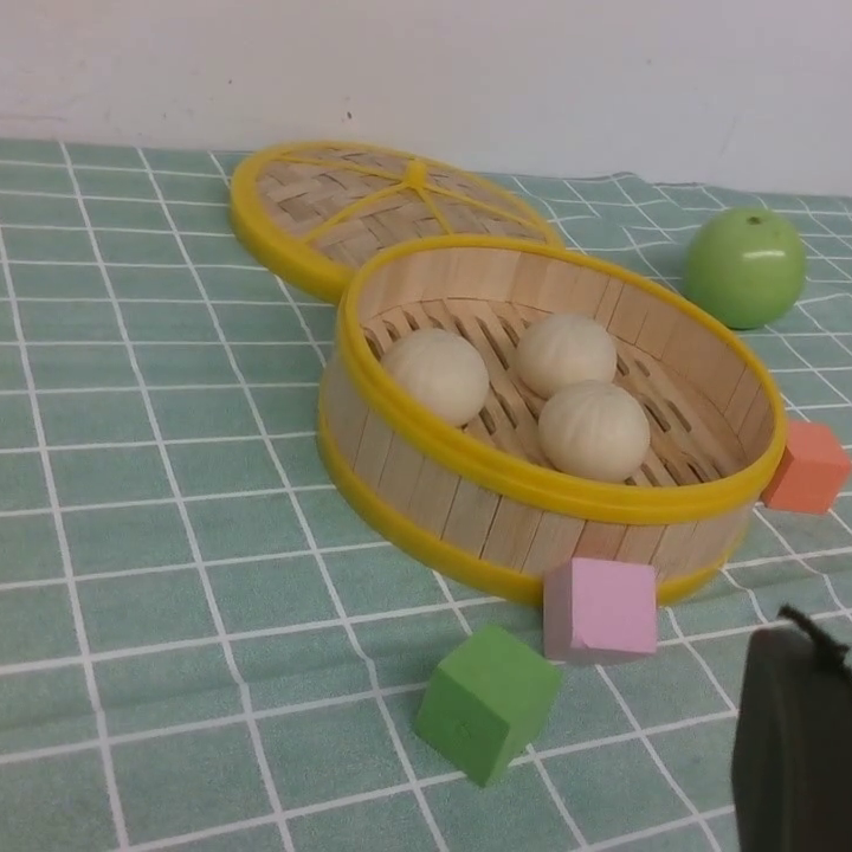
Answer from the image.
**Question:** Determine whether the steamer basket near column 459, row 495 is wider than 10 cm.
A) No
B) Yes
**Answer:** B

